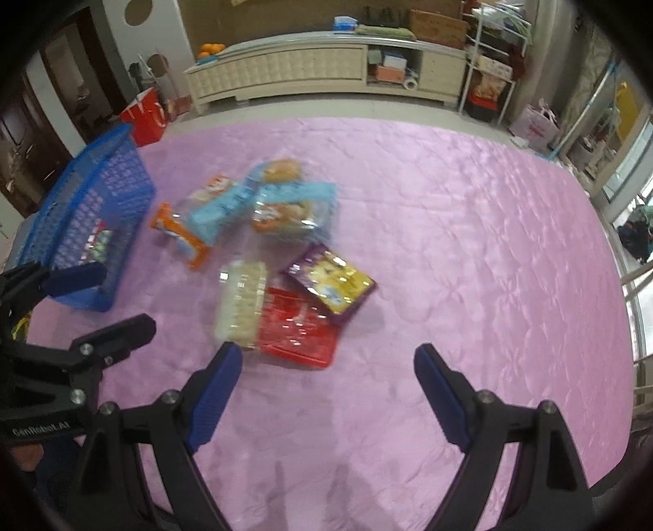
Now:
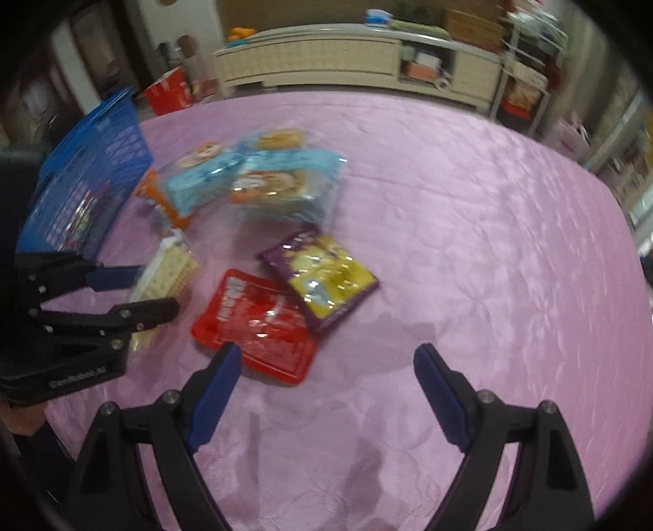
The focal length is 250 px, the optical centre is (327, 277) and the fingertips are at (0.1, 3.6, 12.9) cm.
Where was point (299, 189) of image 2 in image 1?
[307, 217]
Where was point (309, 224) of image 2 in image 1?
[317, 244]
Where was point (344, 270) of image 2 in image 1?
[349, 277]
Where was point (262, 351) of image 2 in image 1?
[296, 346]
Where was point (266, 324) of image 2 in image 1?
[296, 326]
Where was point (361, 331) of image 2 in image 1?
[368, 320]
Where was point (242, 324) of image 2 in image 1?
[277, 328]
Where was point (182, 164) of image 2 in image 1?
[198, 198]
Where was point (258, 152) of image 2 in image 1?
[267, 186]
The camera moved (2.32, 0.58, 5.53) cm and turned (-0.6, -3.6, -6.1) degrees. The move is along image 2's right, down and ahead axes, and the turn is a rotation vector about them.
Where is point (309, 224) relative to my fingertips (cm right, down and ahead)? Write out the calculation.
Same point in image 1: (317, 244)
Lens distortion: small
Corrected for the turn = (317, 244) rotated by (0.6, 3.6, 6.1) degrees = (336, 241)
Disparity in x = 336 - 309 = 27 px
Pixels from centre = 336 - 327 = 9 px
Depth = (focal length * move right - pixels from centre * move ahead) / disparity = (250 * 2.32 - 9 * 5.53) / 27 = (580 - 49.77) / 27 = 530.23 / 27 = 19.6 cm
Right of the camera = (x - centre x) * depth / focal length = (309 - 327) * 19.6 / 250 = -1.4 cm
Down from the camera = (y - centre y) * depth / focal length = (224 - 277) * 19.6 / 250 = -4.2 cm
From the fingertips = (right, down, depth) - fingertips = (-1.4, -4.2, 19.6) - (0.1, 3.6, 12.9) = (-1.5, -7.8, 6.7) cm
Between the fingers? no
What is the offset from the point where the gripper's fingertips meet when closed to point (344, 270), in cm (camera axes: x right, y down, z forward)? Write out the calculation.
Same point in image 1: (349, 277)
Lens distortion: small
Corrected for the turn = (349, 277) rotated by (0.6, 3.6, 6.1) degrees = (365, 278)
Disparity in x = 365 - 344 = 21 px
Pixels from centre = 365 - 327 = 38 px
Depth = (focal length * move right - pixels from centre * move ahead) / disparity = (250 * 2.32 - 38 * 5.53) / 21 = (580 - 210.14) / 21 = 369.86 / 21 = 17.6 cm
Right of the camera = (x - centre x) * depth / focal length = (344 - 327) * 17.6 / 250 = 1.2 cm
Down from the camera = (y - centre y) * depth / focal length = (270 - 277) * 17.6 / 250 = -0.5 cm
From the fingertips = (right, down, depth) - fingertips = (1.2, -0.5, 17.6) - (0.1, 3.6, 12.9) = (1.1, -4.1, 4.7) cm
Between the fingers? no
